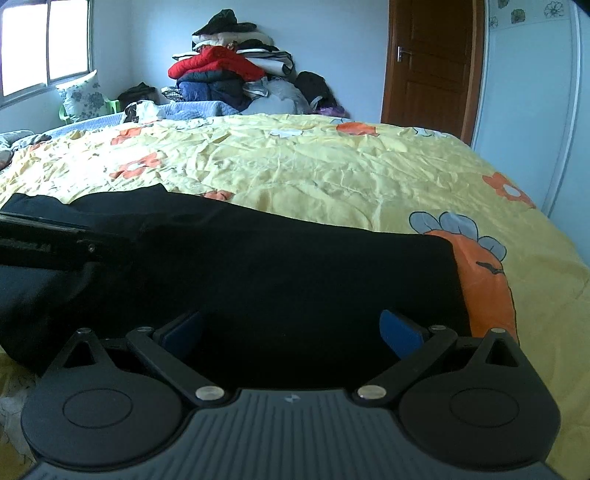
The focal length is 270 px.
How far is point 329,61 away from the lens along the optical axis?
190.3 cm

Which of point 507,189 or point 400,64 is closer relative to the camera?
point 507,189

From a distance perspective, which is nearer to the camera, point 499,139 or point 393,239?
point 393,239

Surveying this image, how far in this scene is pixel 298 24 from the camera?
174.4 cm

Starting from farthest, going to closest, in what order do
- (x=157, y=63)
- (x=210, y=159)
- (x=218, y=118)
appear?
(x=157, y=63)
(x=218, y=118)
(x=210, y=159)

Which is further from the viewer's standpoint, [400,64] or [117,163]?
[400,64]

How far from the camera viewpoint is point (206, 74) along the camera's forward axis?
1505 millimetres

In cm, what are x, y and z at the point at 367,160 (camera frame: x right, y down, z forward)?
(10.5, -12.3, 36.0)

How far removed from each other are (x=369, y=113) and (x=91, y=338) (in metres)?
2.454

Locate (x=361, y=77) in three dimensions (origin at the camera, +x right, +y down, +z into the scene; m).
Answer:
(0.575, -1.431, 1.928)

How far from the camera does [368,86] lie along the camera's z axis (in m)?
1.966

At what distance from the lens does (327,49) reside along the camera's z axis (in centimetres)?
184.0

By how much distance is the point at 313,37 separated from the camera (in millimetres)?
1799

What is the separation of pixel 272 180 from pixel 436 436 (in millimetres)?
293

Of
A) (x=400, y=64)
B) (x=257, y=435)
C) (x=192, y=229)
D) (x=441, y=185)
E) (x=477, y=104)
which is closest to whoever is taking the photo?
(x=257, y=435)

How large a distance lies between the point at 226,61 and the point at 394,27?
1.340 meters

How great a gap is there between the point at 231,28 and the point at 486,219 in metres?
2.232

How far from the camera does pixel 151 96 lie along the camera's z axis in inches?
87.50

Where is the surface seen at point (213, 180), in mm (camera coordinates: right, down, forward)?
(-94, -81, 311)

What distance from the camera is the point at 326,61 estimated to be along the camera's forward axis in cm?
190.8

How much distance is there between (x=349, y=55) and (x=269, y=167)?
85.57 inches

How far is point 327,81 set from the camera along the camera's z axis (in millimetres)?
2004

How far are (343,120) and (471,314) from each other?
0.541 m
